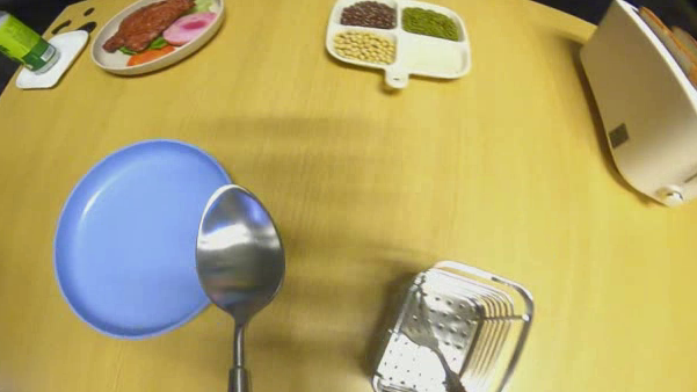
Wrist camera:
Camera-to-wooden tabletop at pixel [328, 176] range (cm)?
35.4 cm
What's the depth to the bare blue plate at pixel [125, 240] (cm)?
32.4 cm
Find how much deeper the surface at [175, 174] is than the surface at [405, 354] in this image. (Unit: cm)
7.6 cm
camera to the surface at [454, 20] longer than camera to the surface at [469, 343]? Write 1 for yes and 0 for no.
1
